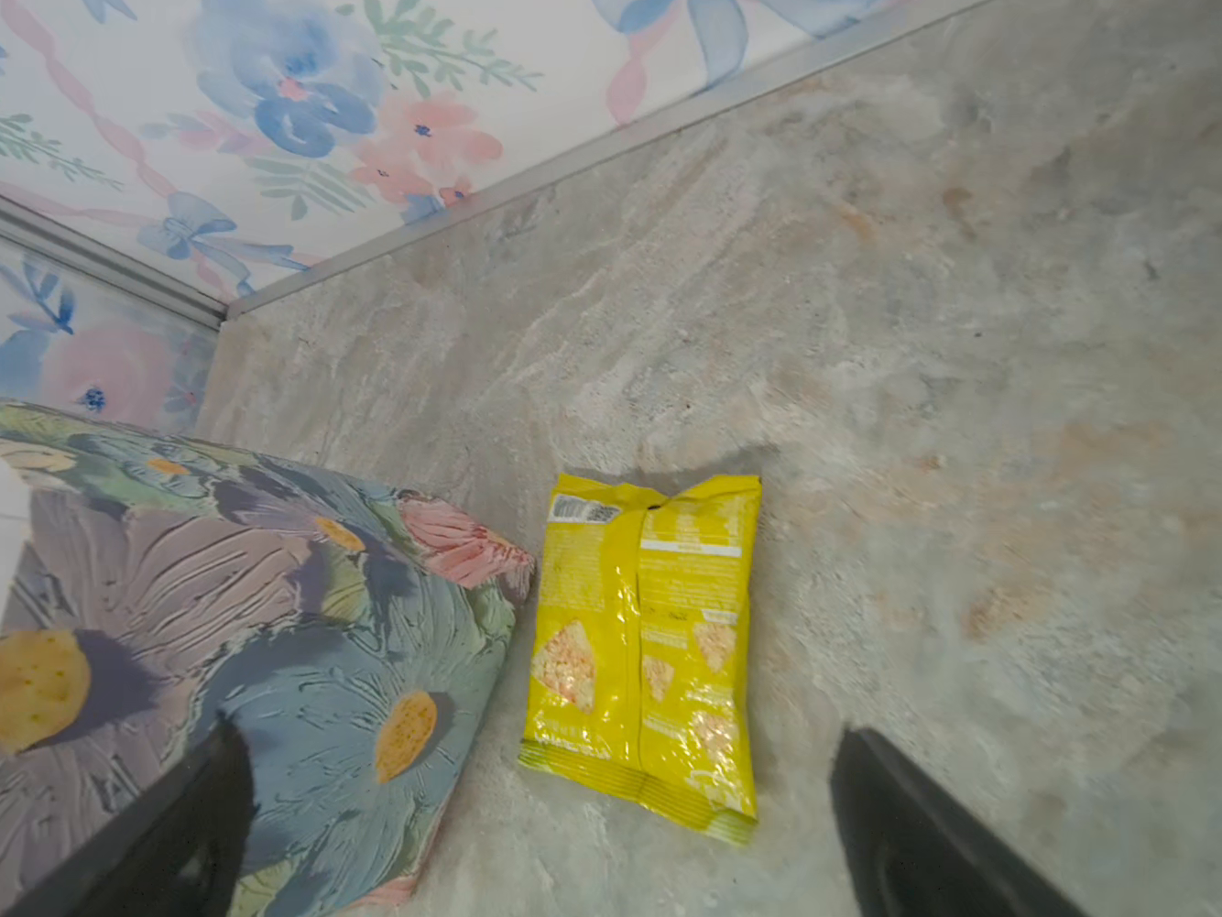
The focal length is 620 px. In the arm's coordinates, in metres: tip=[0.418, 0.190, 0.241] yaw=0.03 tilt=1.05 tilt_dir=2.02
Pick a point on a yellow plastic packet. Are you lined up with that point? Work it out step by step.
Yellow plastic packet: at (643, 592)
Spot straight below the gripper: (846, 740)
Error right in the picture ~ -0.072 m
Error up in the picture ~ 0.060 m
Picture right, in the arm's axes = (cos(yaw), sin(yaw)) = (cos(0.03), sin(0.03)) = (1.000, 0.030)
Picture up, in the arm's axes = (-sin(yaw), cos(yaw)) = (-0.030, 1.000)
Move = error right * picture right + error up * picture up = -0.072 * (1.000, 0.030) + 0.060 * (-0.030, 1.000) = (-0.074, 0.058) m
New position = tip + move = (0.418, 0.190) + (-0.074, 0.058) = (0.344, 0.248) m
Length of the move = sqrt((-0.074)**2 + 0.058**2) = 0.094 m
Lined up (within 0.02 m)? 0.094 >= 0.02, so no
